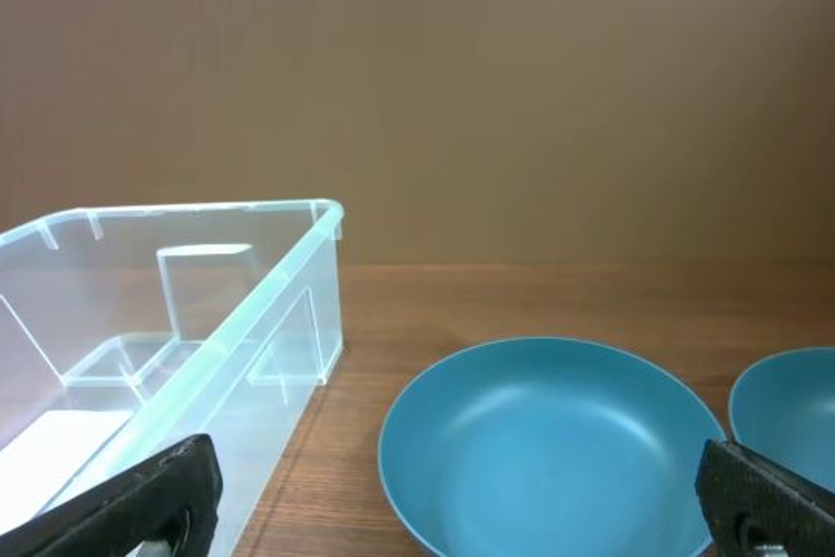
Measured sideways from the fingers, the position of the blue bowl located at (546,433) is 52 mm right.
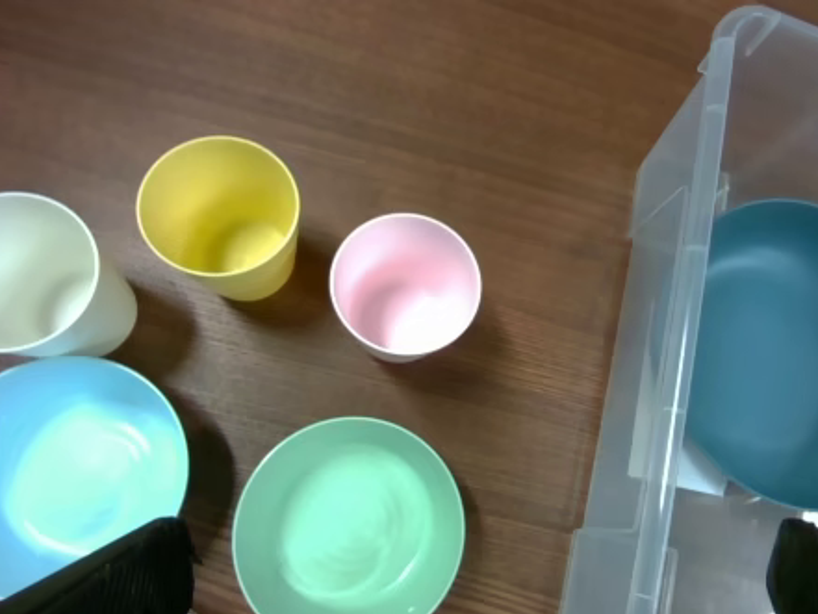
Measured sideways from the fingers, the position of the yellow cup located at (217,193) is 153 mm left.
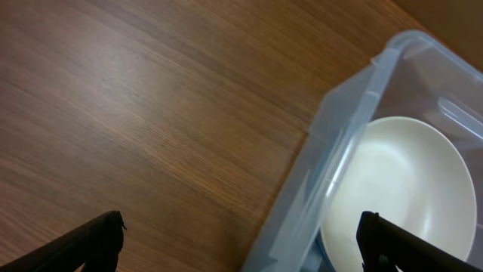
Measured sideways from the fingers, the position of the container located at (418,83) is 175 mm right.
